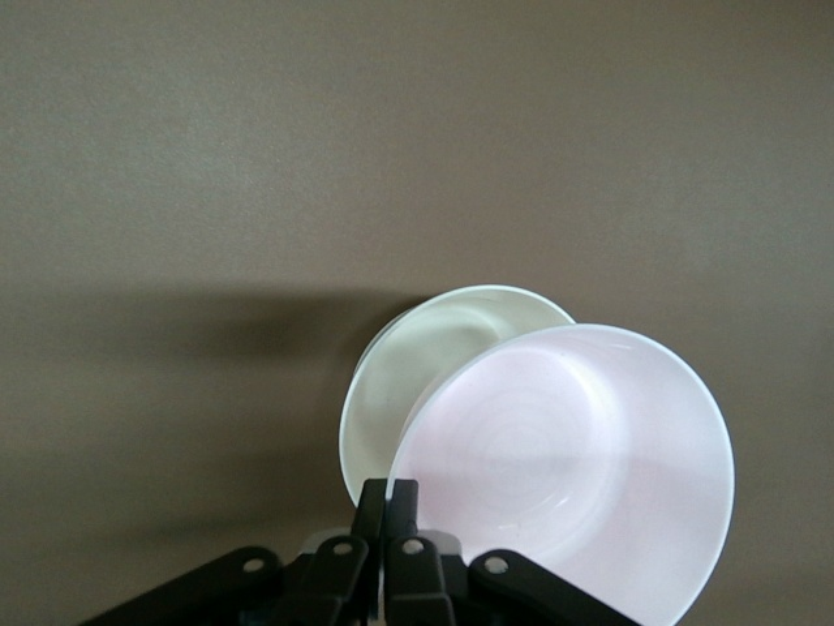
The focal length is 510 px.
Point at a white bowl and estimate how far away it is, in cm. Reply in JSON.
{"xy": [411, 372], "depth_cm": 23.7}
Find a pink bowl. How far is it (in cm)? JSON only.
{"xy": [574, 457], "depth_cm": 19.7}
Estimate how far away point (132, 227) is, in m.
0.195
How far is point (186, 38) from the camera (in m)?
0.190
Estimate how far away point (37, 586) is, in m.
0.205
